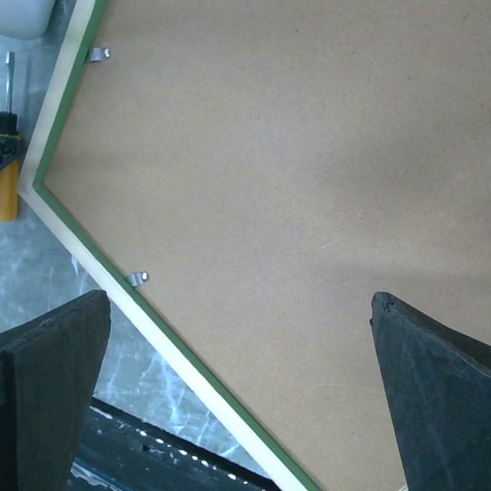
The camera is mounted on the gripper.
Query: how much further forward from the fingertips to the brown board near [346, 184]
A) 2.3 cm
B) 7.8 cm
C) 4.2 cm
D) 1.2 cm
Result: B)
Query: Could you tell me how far to the left or right the brown board near [346, 184] is from the fingers?
A) right by 4.9 cm
B) left by 4.9 cm
Result: A)
Query: The screwdriver near [5, 194] right of the gripper?
A) No
B) Yes
Result: A)
Query: If the end effector travels 30 cm straight along where it's pointed, does it stop short of the screwdriver near [5, 194]?
A) Yes
B) No
Result: B)
